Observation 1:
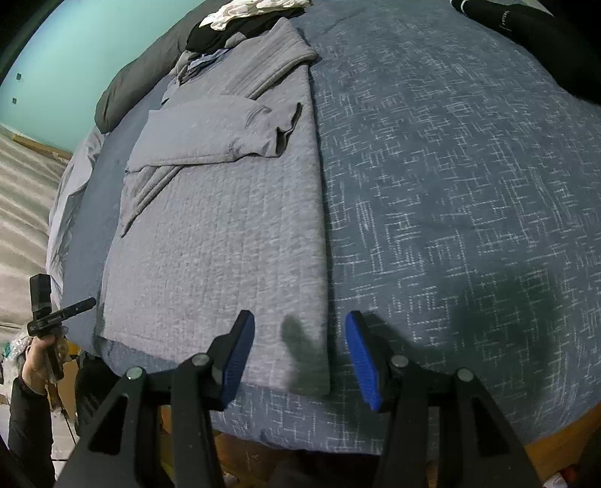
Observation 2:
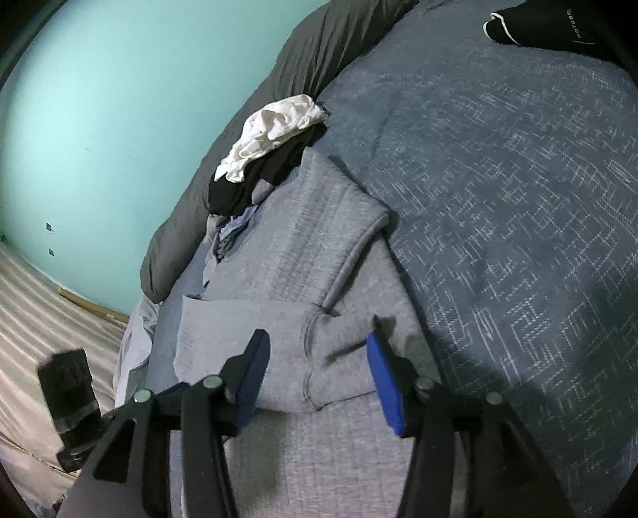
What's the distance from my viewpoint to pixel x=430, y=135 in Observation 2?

Roughly 19.8 centimetres.

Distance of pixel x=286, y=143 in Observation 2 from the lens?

About 50.4 centimetres.

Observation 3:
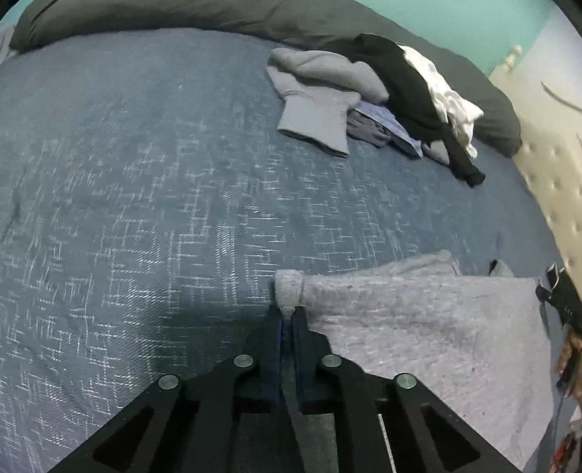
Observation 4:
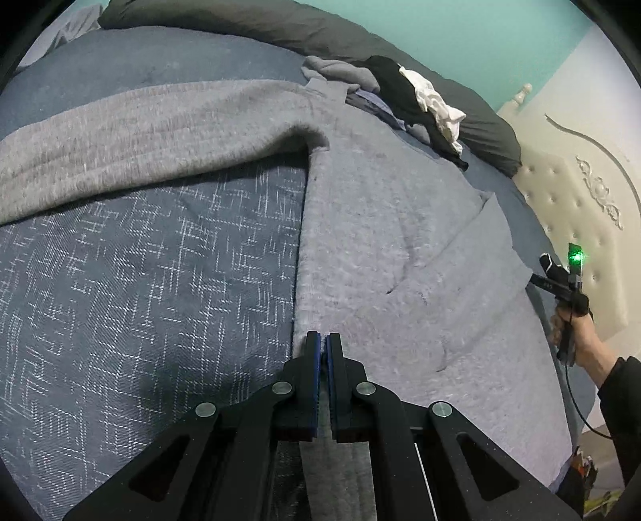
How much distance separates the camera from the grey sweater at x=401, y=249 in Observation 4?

Depth: 20.7 centimetres.

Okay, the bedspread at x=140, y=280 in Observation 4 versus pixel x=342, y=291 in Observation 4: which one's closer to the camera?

The bedspread at x=140, y=280 in Observation 4, by the look of it.

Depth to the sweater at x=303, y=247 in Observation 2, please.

26.1 centimetres, roughly.

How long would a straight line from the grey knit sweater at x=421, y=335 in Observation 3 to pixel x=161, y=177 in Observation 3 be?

About 21.6 centimetres apart.

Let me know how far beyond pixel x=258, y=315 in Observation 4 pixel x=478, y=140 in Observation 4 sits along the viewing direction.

About 61.7 centimetres.

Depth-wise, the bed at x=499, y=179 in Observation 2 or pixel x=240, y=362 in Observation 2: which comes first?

Going with pixel x=240, y=362 in Observation 2.

